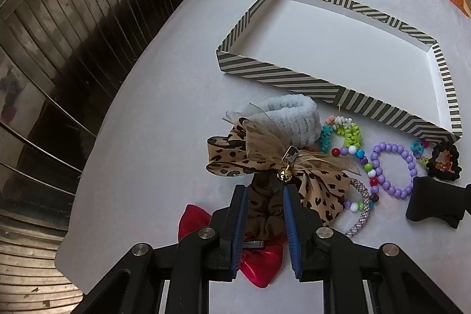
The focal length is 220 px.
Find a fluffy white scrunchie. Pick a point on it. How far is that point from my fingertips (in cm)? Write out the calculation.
Where the fingertips would meet: pixel (266, 191), depth ≈ 13.1 cm
Fluffy white scrunchie: pixel (294, 114), depth ≈ 18.8 cm
Forward = object depth − fingertip depth = 18.8 − 13.1 = 5.7 cm
Right of the fingertips ≈ 2.5 cm
Down from the fingertips ≈ -5.3 cm
Distance = √(forward² + right² + down²) = √(5.7² + 2.5² + (-5.3)²) = 8.2 cm
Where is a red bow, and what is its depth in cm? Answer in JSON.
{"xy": [259, 264], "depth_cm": 16.9}
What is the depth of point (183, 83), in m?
0.264
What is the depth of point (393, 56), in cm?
30.8
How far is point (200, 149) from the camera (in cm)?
22.8
